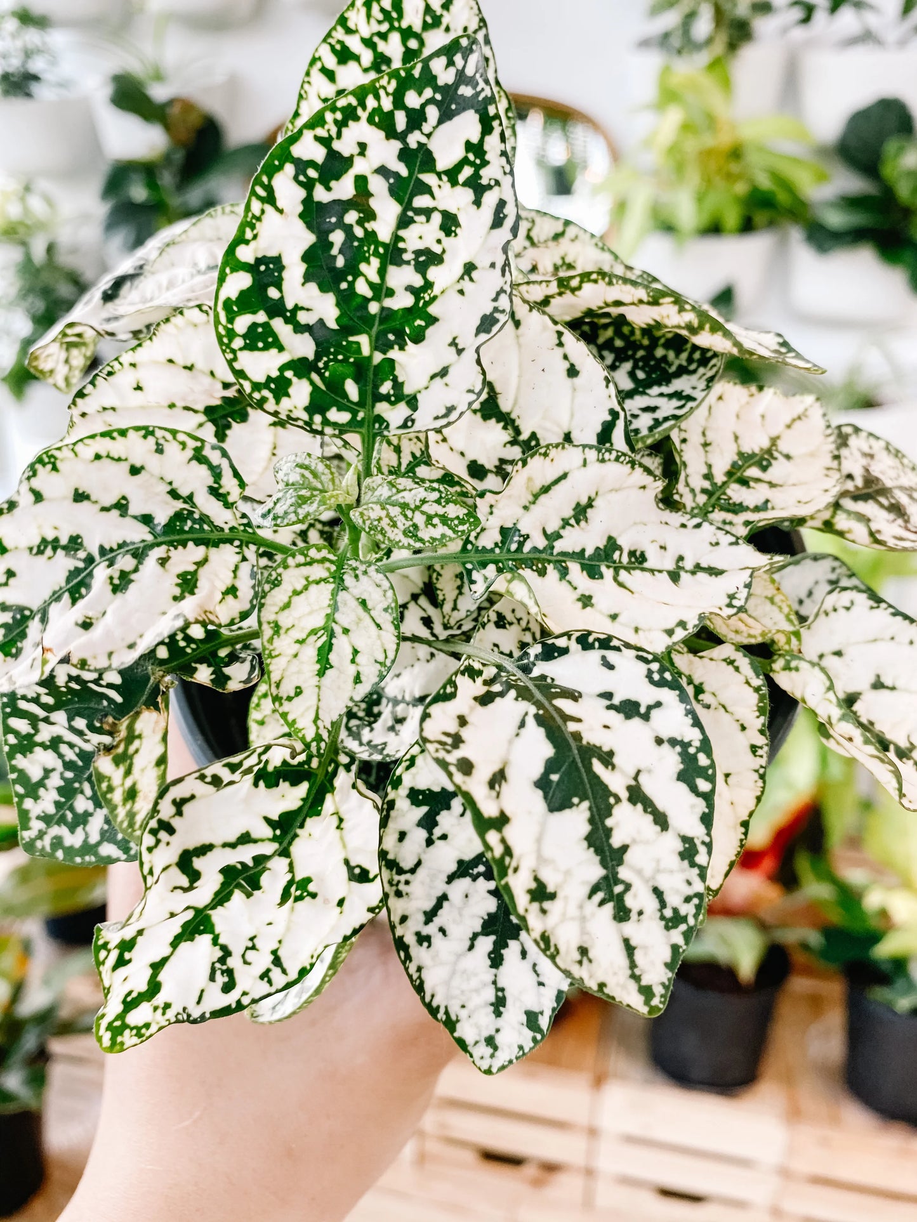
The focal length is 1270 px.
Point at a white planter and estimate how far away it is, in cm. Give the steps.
Position in the image: (151, 136)
Edges: (99, 139), (231, 82)
Span in pixels = sqrt((231 - 99)^2 + (139 - 82)^2) = 144 px
True span ≈ 15.7 cm
Distance = focal length * true span / span in pixels = 1270 * 15.7 / 144 = 138.5 cm
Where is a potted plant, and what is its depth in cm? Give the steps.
Position in the image: (711, 191)
Edges: (711, 298), (716, 61)
Span in pixels = sqrt((716 - 711)^2 + (298 - 61)^2) = 237 px
True span ≈ 22.2 cm
Distance = focal length * true span / span in pixels = 1270 * 22.2 / 237 = 119.0 cm
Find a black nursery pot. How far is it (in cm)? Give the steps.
Position in the image: (716, 1024)
Edges: (672, 1077), (782, 947)
Span in pixels = sqrt((782 - 672)^2 + (1077 - 947)^2) = 170 px
True span ≈ 14.7 cm
Distance = focal length * true span / span in pixels = 1270 * 14.7 / 170 = 109.8 cm
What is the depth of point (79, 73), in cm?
149.7
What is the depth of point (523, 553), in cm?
56.1
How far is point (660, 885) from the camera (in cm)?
52.6
